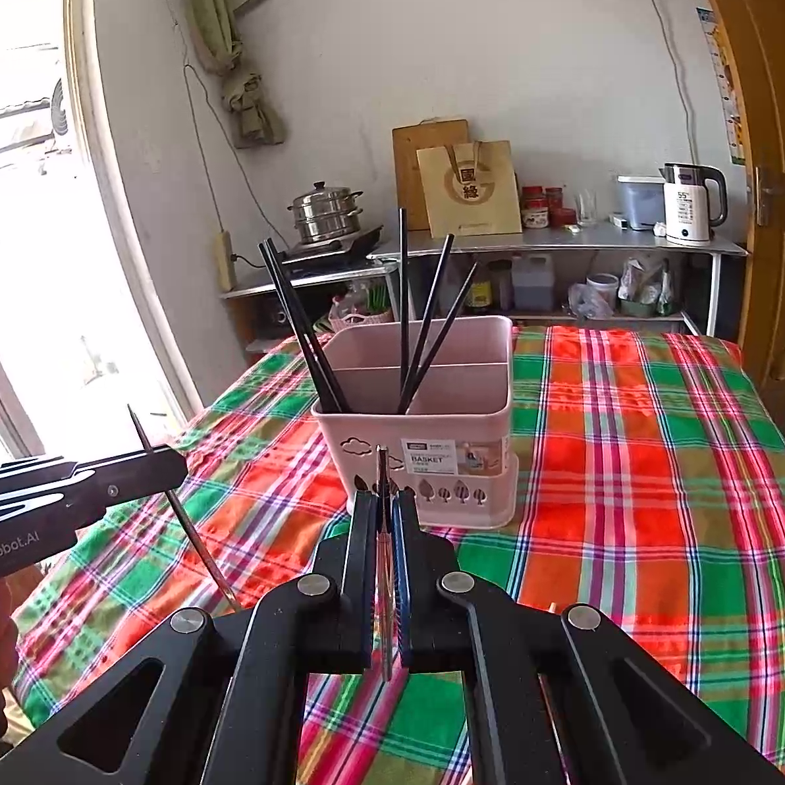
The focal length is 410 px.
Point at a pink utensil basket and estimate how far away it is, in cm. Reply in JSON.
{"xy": [449, 448], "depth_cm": 27.6}
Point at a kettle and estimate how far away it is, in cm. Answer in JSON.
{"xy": [687, 201], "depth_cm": 76.6}
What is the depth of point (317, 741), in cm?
18.2
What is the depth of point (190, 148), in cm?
120.1
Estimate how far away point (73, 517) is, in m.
0.111
